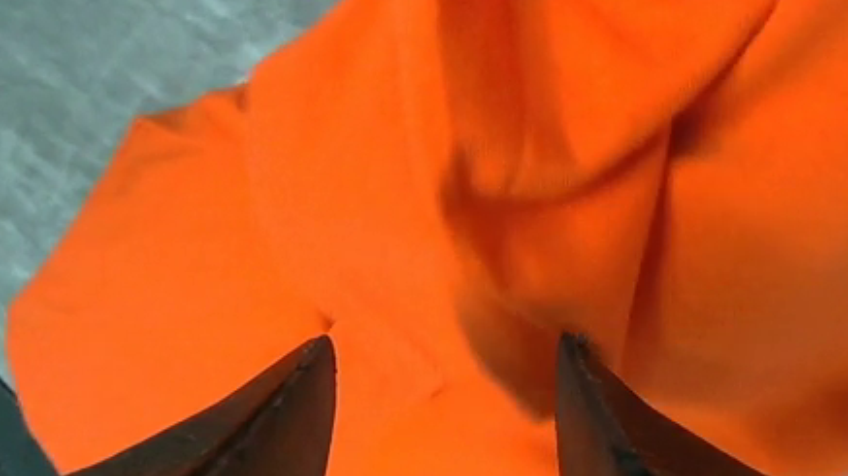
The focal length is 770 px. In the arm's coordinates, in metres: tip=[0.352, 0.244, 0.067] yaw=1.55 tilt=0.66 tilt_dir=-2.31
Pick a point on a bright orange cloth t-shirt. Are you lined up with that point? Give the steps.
Bright orange cloth t-shirt: at (689, 82)
Going straight down, the gripper lands at: (553, 260)
Gap right in the image ≈ 0.036 m
Gap up in the image ≈ 0.053 m
Image right, in the arm's axes = (cos(yaw), sin(yaw)) = (cos(1.55), sin(1.55)) = (0.021, 1.000)
Image up, in the arm's axes = (-sin(yaw), cos(yaw)) = (-1.000, 0.021)
Move = gap right · image right + gap up · image up = 0.036 · (0.021, 1.000) + 0.053 · (-1.000, 0.021) = (-0.052, 0.037) m
New position = tip + move = (0.352, 0.244) + (-0.052, 0.037) = (0.300, 0.281) m
Distance to move = √((-0.052)² + 0.037²) = 0.064 m
Lined up (within 0.02 m)? 0.064 ≥ 0.02, so no
